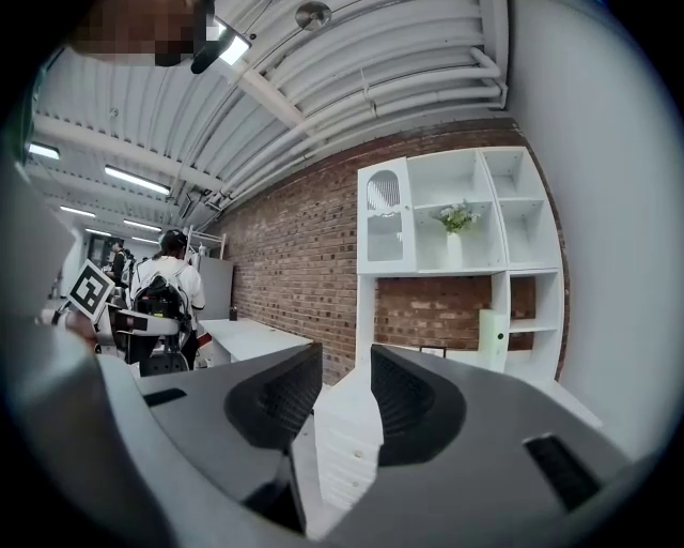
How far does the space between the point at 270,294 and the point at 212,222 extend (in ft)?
11.40

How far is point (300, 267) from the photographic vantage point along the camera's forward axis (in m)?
1.56

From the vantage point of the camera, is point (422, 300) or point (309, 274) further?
point (309, 274)

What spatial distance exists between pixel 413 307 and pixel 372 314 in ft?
0.89

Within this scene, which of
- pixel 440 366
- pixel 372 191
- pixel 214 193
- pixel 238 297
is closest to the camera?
pixel 440 366

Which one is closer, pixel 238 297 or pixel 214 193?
pixel 238 297

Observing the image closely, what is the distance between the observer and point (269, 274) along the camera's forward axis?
1809 millimetres

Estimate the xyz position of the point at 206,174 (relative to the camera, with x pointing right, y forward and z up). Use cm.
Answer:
(-254.7, 223.1, 170.1)

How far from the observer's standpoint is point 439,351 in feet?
2.57

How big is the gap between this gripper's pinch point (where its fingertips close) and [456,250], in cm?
80.8

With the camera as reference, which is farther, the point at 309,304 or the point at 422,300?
the point at 309,304

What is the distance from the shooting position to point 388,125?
1.17 m

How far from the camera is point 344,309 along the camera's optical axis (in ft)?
4.08

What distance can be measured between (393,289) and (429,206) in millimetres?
585

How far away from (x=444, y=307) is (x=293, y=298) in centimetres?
130.5

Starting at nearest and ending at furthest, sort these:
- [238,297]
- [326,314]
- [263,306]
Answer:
[326,314], [263,306], [238,297]

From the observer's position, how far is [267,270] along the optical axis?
1846 millimetres

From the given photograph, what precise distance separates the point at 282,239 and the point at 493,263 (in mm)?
1868

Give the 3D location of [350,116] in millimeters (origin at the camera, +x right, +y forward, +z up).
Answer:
(64, 1212, 1435)

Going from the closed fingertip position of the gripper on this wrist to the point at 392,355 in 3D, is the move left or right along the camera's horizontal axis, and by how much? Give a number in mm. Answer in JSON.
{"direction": "right", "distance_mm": 37}

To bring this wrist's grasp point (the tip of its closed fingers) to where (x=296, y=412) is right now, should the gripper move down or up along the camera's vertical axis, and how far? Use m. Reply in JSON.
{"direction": "down", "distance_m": 0.032}

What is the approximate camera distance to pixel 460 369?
6.1cm

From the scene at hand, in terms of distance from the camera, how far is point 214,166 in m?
2.10

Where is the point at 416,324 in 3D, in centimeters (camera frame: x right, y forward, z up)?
(47.5, 96.4, -38.1)

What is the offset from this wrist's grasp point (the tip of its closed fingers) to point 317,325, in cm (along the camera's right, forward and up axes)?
(-21.5, 124.6, -46.9)

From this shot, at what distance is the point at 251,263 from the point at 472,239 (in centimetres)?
241.3

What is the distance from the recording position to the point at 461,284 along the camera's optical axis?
859 millimetres
